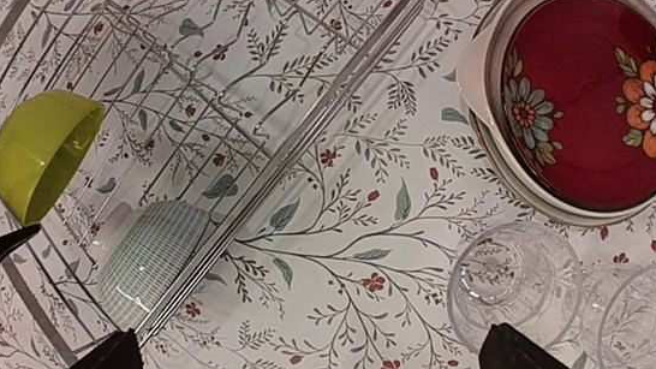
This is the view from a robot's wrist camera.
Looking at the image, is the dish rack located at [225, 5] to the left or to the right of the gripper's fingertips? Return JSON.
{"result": "left"}
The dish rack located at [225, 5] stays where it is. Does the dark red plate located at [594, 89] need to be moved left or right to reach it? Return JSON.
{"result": "left"}
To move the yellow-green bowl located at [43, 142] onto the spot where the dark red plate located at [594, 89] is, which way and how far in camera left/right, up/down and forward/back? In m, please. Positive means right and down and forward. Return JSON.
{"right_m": 0.372, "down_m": -0.038, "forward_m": 0.021}
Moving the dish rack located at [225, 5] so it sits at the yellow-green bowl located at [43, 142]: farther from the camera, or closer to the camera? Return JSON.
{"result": "closer"}
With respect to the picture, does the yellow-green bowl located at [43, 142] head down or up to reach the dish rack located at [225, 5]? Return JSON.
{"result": "up"}
